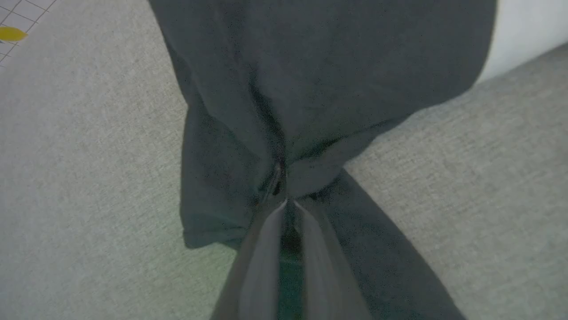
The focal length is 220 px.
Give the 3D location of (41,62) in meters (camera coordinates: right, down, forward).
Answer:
(-0.186, -0.070, 0.161)

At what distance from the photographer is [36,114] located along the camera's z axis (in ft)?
0.506

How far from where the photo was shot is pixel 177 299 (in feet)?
0.379

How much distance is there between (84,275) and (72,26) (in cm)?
18.3

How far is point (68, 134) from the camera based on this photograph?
0.150m

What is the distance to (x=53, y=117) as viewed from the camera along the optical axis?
0.154 m

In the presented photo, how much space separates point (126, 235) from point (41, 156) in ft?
0.307

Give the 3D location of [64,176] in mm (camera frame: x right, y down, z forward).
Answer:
(-150, 17, 146)

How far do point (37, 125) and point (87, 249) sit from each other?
101 mm

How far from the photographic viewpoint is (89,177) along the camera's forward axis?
0.143 meters

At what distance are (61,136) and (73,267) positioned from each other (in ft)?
0.296

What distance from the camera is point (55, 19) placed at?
167 millimetres

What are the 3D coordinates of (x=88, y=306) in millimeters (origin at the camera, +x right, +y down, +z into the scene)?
(-120, 96, 129)

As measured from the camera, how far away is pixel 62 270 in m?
0.138

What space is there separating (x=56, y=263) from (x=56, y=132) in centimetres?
9.1

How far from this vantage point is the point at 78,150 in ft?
0.483

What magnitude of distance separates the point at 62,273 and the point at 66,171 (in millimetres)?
68

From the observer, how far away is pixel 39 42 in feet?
0.533
